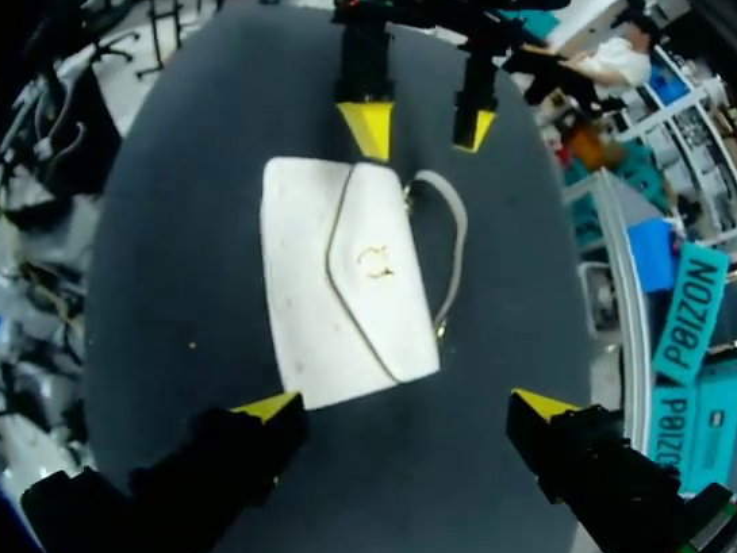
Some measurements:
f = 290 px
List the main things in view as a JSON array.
["white handbag", "dark table", "black grippers with yellow tips", "teal boxes", "blue bin", "shelves", "person"]
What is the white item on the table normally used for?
Carrying small personal belongings
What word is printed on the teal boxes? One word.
POIZON
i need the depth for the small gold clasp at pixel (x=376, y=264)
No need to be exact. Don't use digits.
Twenty-three centimetres
